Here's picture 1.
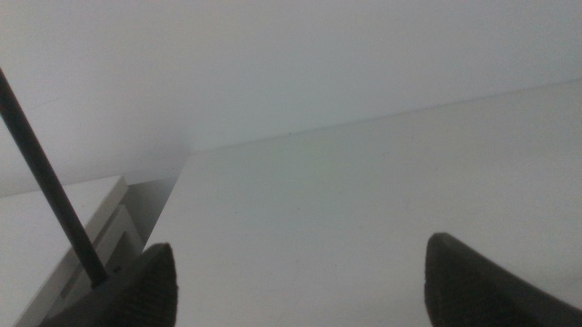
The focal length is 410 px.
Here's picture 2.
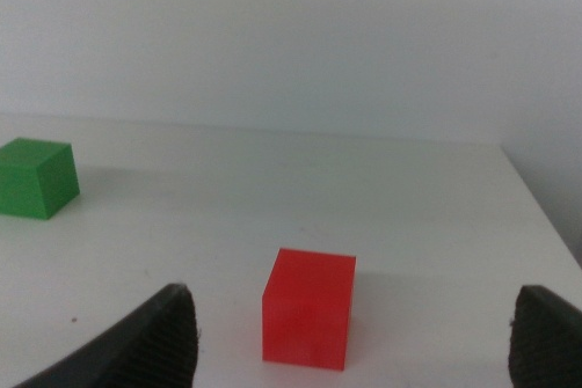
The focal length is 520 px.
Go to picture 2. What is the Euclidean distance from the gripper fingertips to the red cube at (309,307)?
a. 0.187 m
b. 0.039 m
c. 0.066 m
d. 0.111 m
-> a
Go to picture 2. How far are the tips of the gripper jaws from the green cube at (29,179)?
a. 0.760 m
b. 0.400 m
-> b
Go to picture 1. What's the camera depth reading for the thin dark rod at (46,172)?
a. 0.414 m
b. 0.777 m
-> a
